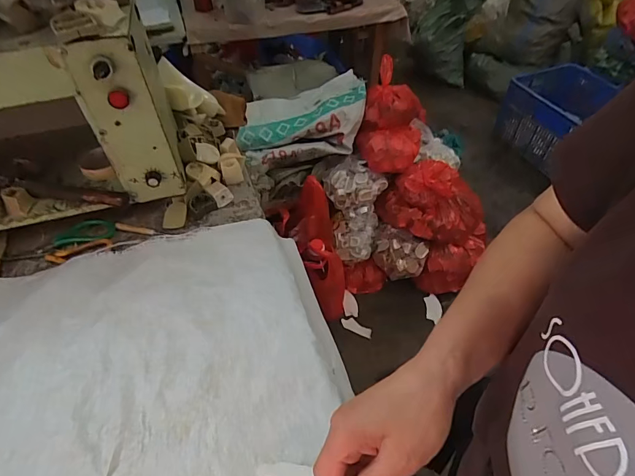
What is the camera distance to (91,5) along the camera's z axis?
54.7cm

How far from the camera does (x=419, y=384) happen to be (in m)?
0.254

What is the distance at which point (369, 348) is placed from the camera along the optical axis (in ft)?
4.301

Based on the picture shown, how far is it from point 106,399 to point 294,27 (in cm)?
147.2

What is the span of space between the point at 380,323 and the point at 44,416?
1.060 meters

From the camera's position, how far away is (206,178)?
2.539 ft

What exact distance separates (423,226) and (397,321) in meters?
0.349

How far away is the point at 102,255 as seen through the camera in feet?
2.229

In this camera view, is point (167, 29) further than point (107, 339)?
Yes

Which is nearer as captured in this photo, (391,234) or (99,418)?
(99,418)

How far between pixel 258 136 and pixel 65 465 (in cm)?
101.4

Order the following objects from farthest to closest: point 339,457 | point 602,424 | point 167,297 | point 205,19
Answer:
1. point 205,19
2. point 167,297
3. point 339,457
4. point 602,424

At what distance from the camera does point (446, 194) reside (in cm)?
133.4

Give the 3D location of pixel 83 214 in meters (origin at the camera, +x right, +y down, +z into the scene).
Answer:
(-0.435, -0.043, 0.733)

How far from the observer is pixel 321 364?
56.2 centimetres

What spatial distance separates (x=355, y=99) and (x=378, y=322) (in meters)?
0.777

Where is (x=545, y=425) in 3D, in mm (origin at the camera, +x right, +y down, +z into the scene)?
(134, 110, 233)

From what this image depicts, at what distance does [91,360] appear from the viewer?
555 mm

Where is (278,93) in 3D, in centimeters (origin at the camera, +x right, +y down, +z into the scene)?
(-13.6, -50.2, 137.1)

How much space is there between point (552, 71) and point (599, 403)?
263.2 cm

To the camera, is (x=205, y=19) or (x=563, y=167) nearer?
(x=563, y=167)

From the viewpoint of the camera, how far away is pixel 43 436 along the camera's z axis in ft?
1.617

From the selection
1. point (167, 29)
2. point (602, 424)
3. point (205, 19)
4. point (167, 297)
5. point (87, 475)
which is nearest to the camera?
point (602, 424)
